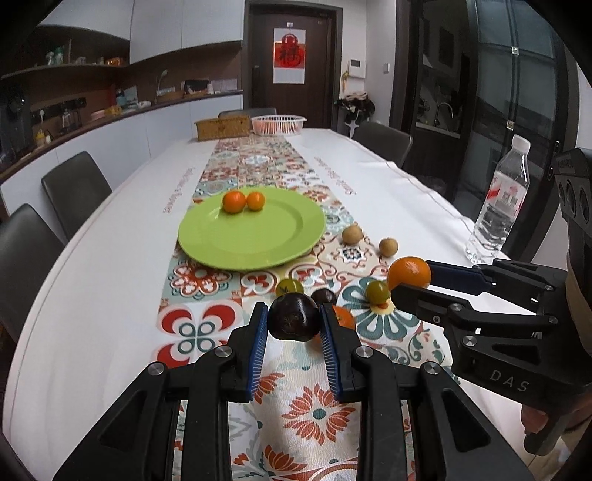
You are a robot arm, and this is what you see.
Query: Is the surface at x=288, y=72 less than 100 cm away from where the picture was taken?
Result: no
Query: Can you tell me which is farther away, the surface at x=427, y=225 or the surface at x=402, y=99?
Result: the surface at x=402, y=99
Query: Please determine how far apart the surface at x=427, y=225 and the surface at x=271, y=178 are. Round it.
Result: 35 cm
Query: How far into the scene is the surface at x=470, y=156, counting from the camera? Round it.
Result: 101 cm
